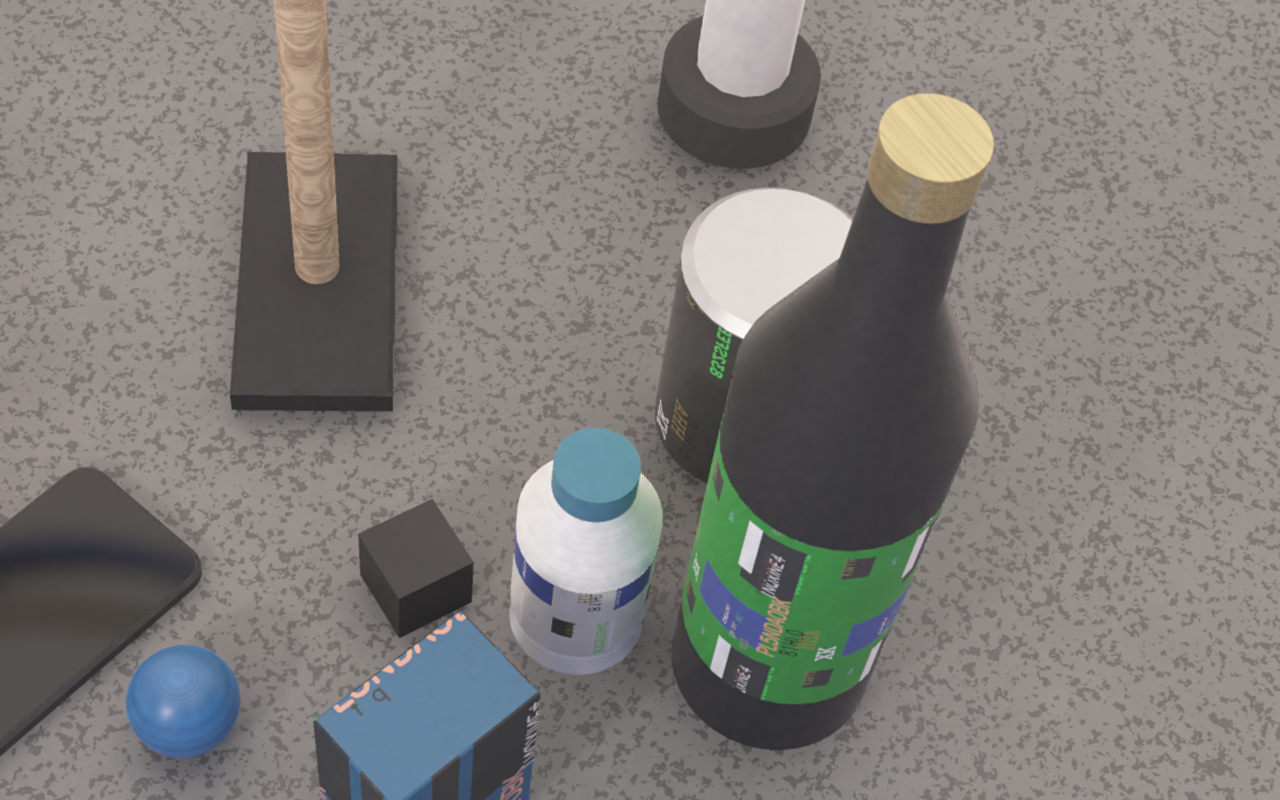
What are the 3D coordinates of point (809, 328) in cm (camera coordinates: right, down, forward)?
(4.9, -2.1, 58.9)

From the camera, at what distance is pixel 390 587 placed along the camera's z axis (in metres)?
0.746

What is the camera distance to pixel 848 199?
90.9 cm

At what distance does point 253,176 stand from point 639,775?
0.309 metres

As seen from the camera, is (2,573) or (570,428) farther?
(570,428)

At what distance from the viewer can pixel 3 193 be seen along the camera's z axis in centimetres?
86.8

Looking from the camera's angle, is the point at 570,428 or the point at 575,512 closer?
the point at 575,512

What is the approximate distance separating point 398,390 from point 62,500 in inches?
5.48

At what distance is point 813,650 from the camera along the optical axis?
68.9cm

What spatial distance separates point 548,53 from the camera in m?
0.941

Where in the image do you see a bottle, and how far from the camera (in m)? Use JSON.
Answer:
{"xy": [836, 450], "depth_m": 0.597}

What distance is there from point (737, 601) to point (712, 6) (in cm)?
29.6

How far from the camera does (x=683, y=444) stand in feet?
2.639

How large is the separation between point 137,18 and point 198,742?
14.70 inches

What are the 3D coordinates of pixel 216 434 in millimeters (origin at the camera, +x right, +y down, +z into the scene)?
(-168, 14, 811)

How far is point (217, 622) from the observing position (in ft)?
2.511

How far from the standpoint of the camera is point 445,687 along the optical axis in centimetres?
65.6

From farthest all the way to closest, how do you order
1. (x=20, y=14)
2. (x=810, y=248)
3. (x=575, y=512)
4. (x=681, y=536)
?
(x=20, y=14), (x=681, y=536), (x=810, y=248), (x=575, y=512)
